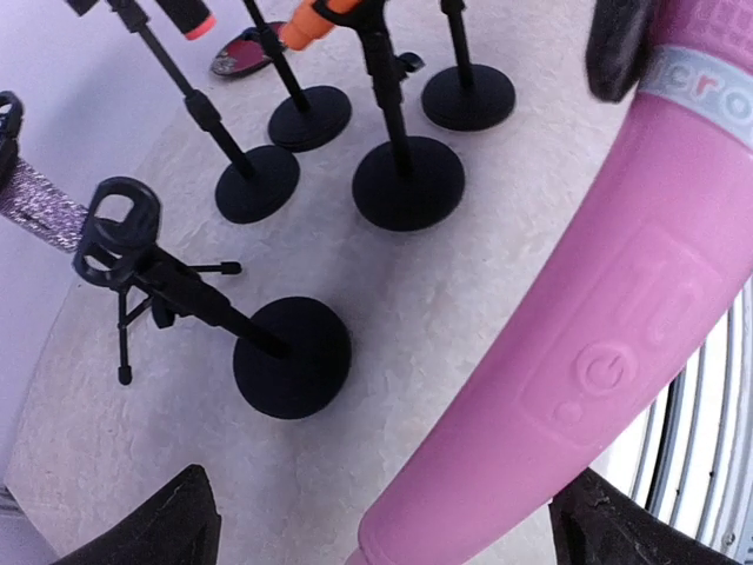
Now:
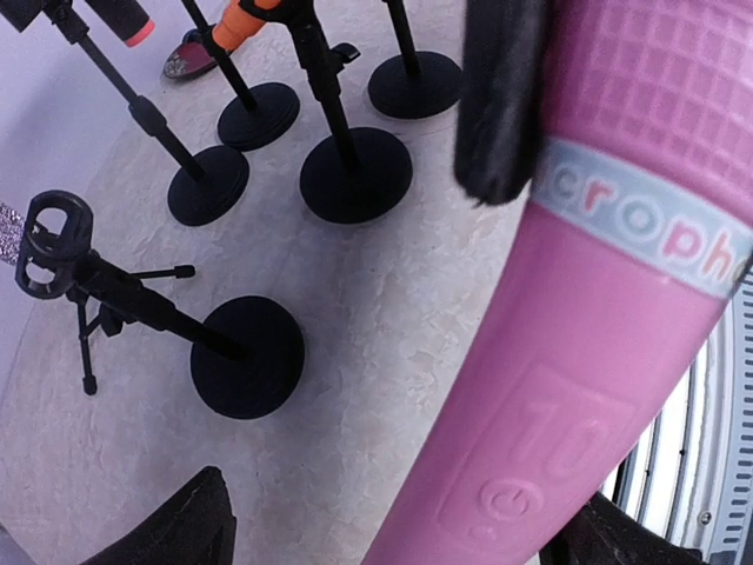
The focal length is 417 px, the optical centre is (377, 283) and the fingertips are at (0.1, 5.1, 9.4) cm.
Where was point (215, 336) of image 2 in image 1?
[263, 334]
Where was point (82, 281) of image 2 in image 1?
[142, 271]
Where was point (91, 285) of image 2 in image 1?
[150, 276]
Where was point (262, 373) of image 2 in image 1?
[308, 374]
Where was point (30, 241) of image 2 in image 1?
[95, 227]
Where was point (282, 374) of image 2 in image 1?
[327, 376]
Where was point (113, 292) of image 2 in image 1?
[171, 284]
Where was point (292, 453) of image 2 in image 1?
[332, 455]
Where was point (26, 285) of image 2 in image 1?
[84, 271]
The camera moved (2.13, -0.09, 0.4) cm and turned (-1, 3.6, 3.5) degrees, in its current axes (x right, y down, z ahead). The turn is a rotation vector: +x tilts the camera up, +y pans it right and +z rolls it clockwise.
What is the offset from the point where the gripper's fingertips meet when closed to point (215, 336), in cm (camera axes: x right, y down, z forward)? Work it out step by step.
Same point in image 1: (263, 334)
Lens distortion: too large to triangulate
Depth by eye ~ 30.5 cm
Right of the camera ~ -12.5 cm
Down from the camera ~ 4.1 cm
Offset = (right, down, depth) - fingertips = (-12.5, 4.1, 30.5) - (0.1, 5.1, 9.4) = (-12.6, -1.0, 21.1) cm
Between the fingers? no
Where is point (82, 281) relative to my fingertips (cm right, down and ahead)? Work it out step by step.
Same point in image 1: (142, 271)
Lens distortion: too large to triangulate
Depth by eye ~ 17.7 cm
Right of the camera ~ -15.1 cm
Down from the camera ~ -0.1 cm
Offset = (right, down, depth) - fingertips = (-15.1, -0.1, 17.7) - (0.1, 5.1, 9.4) = (-15.2, -5.2, 8.3) cm
Between the fingers? no
